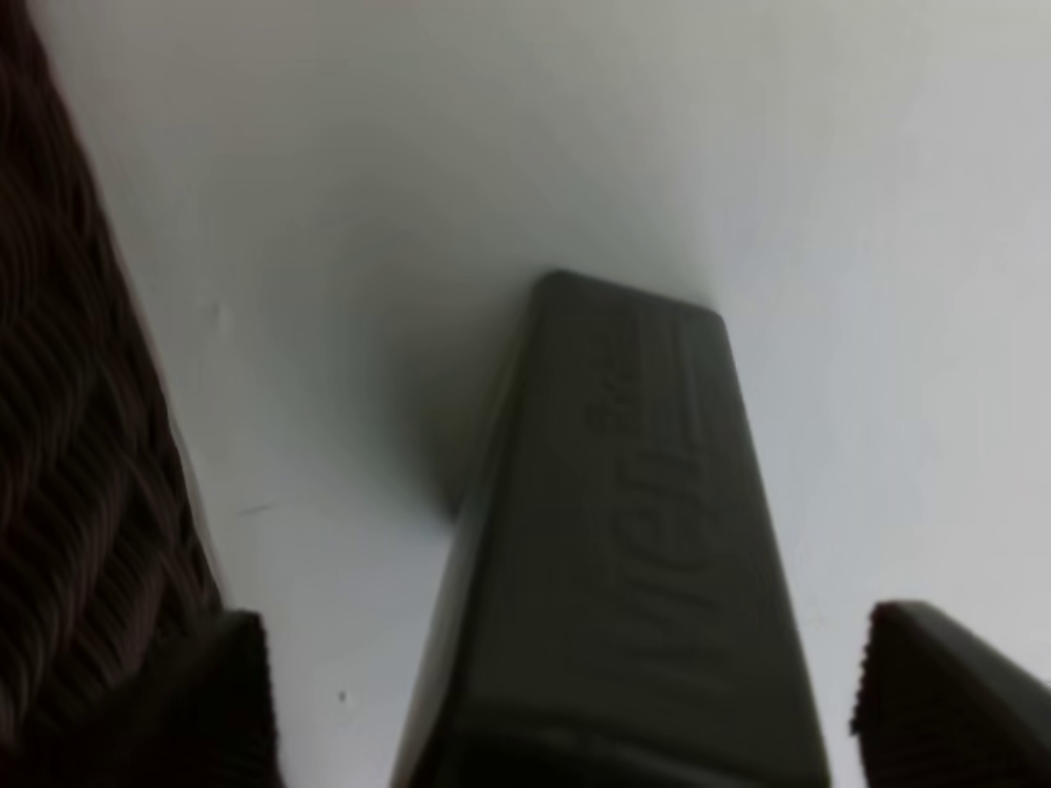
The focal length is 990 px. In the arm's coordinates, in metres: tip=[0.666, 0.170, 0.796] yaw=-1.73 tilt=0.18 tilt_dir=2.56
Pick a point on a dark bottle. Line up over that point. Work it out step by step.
Dark bottle: pixel (624, 544)
Where the gripper would land: (575, 389)
Gap right in the picture ~ 0.006 m
Gap up in the picture ~ 0.023 m (measured parallel to the ground, though from here the point appears below the landing spot)
Picture right, in the arm's axes = (cos(yaw), sin(yaw)) = (cos(-1.73), sin(-1.73)) = (-0.159, -0.987)
Picture up, in the arm's axes = (-sin(yaw), cos(yaw)) = (0.987, -0.159)
Move = gap right * picture right + gap up * picture up = 0.006 * (-0.159, -0.987) + 0.023 * (0.987, -0.159) = (0.022, -0.010) m
Goal = tip + move = (0.666, 0.170) + (0.022, -0.010) = (0.688, 0.160) m
Length of the move = sqrt(0.022**2 + (-0.010)**2) = 0.024 m
Lined up already (within 0.02 m)? 0.024 >= 0.02, so no
